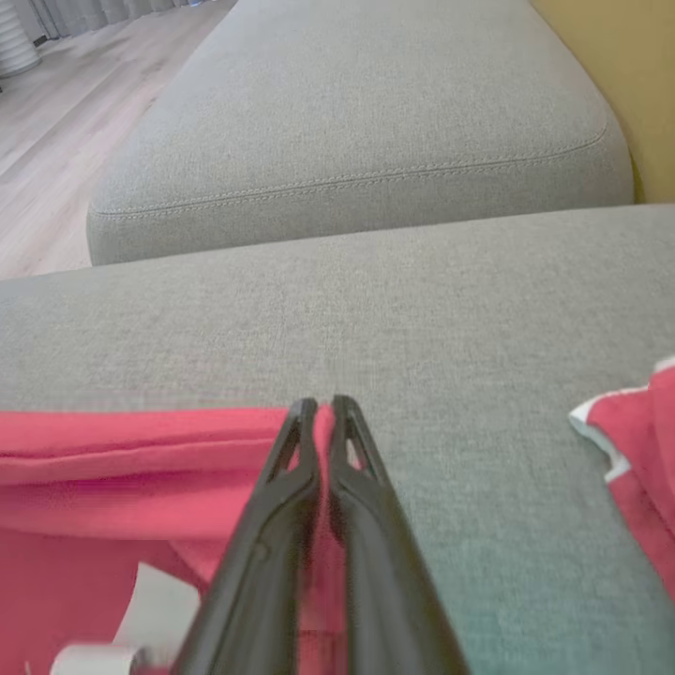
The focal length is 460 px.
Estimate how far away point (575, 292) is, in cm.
21.7
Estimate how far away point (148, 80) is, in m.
1.949
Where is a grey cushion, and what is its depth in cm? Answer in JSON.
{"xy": [352, 115], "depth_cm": 43.3}
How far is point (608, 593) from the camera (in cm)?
13.2
